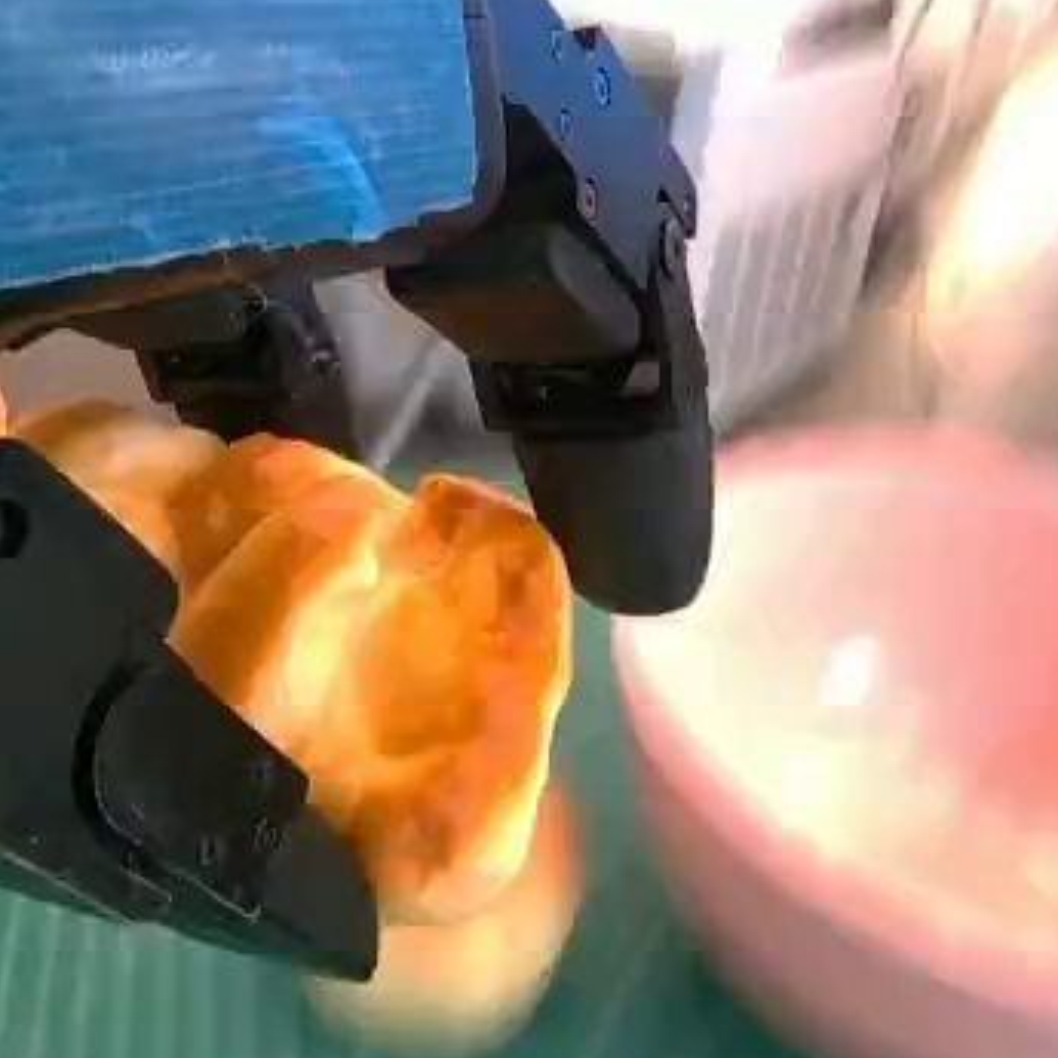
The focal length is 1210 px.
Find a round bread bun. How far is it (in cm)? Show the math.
Pixel: (458, 985)
Edges: (364, 1044), (578, 874)
Span in the image = sqrt((578 - 364)^2 + (1044 - 874)^2) = 273 px
Real span: about 6.5 cm
Depth = focal length * real span / span in the image = 1210 * 6.5 / 273 = 28.8 cm
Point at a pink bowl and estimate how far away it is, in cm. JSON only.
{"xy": [1056, 823], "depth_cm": 34.9}
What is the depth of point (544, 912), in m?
0.287
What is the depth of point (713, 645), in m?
0.344
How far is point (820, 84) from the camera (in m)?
1.680
